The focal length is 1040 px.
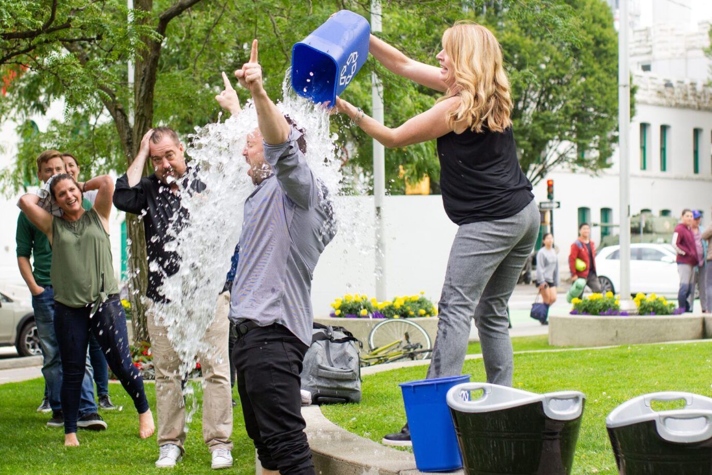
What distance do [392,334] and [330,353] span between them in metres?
6.76

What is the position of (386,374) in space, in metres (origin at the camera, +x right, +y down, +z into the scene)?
(0.24, 1.12, 8.56)

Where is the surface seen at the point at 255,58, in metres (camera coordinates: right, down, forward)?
(-0.43, -0.76, 4.35)

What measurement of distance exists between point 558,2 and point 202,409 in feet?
18.6

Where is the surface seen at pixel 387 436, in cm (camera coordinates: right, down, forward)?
(15, 96, 507)

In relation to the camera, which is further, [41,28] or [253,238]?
[41,28]

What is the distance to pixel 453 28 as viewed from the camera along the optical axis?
465 cm

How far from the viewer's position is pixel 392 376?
8.38 meters

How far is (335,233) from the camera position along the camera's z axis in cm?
452

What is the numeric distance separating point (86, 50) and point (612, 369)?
217 inches

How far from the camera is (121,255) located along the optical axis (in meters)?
24.6

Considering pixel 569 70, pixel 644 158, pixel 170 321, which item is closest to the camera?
pixel 170 321

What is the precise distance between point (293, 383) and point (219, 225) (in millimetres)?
1218

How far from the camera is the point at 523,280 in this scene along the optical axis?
41750 mm

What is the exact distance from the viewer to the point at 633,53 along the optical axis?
6232 cm

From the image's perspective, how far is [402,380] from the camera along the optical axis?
8057mm

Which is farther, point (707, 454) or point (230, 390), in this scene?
point (230, 390)

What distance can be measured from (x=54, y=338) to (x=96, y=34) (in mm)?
2388

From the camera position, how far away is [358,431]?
18.7 ft

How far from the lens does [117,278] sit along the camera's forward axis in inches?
290

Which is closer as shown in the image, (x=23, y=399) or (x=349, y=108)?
(x=349, y=108)

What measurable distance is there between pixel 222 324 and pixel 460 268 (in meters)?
2.24

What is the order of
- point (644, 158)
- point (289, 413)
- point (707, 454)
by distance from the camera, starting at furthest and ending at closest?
1. point (644, 158)
2. point (289, 413)
3. point (707, 454)
